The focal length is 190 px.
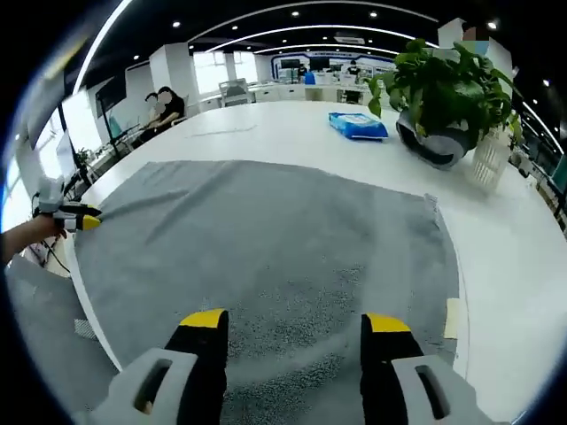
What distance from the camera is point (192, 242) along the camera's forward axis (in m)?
0.188

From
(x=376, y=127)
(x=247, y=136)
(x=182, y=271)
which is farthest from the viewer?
(x=247, y=136)

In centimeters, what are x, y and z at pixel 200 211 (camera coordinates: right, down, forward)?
(-11.8, -2.0, 22.3)

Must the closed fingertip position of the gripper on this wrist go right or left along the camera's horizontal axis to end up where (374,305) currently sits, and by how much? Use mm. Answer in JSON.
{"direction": "right", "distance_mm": 56}

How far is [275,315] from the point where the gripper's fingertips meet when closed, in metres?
0.027

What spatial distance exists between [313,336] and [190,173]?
339 millimetres

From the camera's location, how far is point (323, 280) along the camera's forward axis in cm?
15.2

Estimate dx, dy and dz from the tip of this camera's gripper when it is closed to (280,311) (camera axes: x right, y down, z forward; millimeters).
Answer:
(-20, 10, 7)

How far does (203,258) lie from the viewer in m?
0.172

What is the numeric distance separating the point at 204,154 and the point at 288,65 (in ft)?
18.666

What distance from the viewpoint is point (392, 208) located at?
0.212 metres

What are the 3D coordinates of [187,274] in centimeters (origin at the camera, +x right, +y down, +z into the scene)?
(-10.3, 4.7, 16.1)

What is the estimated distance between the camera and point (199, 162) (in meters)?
0.347

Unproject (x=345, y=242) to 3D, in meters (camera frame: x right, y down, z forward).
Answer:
(0.053, 0.016, 0.180)

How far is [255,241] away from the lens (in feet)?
0.609

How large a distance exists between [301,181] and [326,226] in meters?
0.090

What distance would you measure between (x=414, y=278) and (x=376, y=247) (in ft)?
0.163

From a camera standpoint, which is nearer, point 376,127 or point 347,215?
point 347,215

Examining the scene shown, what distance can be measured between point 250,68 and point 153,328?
6.906m

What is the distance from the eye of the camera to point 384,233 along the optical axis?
184mm

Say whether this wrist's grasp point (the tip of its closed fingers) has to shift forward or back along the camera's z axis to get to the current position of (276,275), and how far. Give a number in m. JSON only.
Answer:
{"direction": "forward", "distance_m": 0.030}

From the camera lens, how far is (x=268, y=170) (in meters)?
0.284

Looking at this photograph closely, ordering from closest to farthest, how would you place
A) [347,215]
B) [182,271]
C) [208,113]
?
[182,271] < [347,215] < [208,113]

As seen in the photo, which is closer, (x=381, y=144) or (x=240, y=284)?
(x=240, y=284)

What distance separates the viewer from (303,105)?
738 mm

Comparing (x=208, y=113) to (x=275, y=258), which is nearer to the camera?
(x=275, y=258)

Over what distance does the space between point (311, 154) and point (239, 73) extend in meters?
6.411
